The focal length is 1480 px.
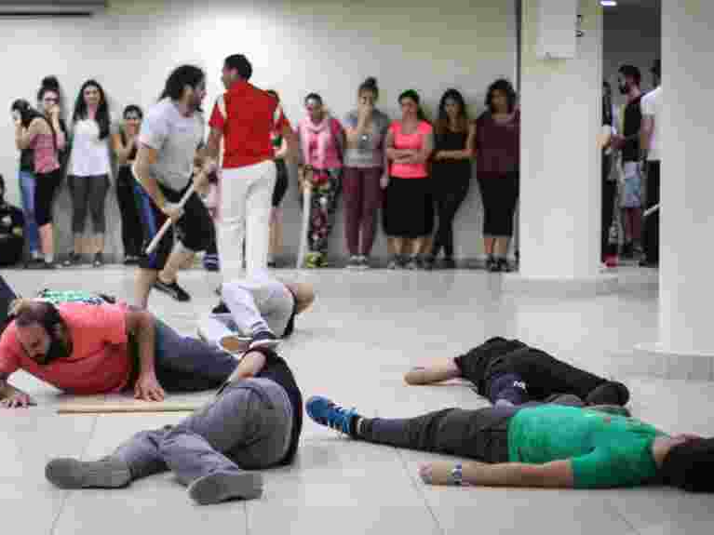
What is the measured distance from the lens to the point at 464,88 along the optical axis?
61.4ft

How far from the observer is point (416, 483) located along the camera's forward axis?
5.24 metres

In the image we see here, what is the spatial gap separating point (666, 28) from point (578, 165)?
5503 millimetres

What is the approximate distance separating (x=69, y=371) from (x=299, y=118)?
11768 millimetres

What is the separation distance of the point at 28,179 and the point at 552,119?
291 inches

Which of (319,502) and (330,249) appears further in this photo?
(330,249)

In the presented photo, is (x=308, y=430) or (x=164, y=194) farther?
(x=164, y=194)

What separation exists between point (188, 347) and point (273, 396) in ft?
6.32

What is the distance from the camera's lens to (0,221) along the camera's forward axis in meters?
18.0

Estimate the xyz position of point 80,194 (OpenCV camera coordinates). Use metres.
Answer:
(-3.41, -0.90, 18.15)

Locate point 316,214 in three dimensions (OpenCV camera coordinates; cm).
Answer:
(-50, -65, 1802)

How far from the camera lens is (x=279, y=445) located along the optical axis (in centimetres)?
544

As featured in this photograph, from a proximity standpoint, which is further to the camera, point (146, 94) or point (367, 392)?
point (146, 94)

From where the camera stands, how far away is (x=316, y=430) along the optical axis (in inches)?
248

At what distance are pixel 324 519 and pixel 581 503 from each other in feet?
2.83

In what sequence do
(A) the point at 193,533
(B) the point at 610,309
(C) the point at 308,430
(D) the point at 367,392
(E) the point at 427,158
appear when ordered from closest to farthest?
(A) the point at 193,533, (C) the point at 308,430, (D) the point at 367,392, (B) the point at 610,309, (E) the point at 427,158

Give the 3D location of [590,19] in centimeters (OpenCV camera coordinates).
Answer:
(212, -225, 1344)

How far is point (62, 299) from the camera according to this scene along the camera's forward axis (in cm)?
700

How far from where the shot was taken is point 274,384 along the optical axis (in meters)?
5.44

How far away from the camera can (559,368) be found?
22.2ft

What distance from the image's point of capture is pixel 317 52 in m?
18.6

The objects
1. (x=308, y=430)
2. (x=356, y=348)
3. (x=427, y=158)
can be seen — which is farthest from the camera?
(x=427, y=158)

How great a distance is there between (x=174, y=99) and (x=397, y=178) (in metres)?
7.48
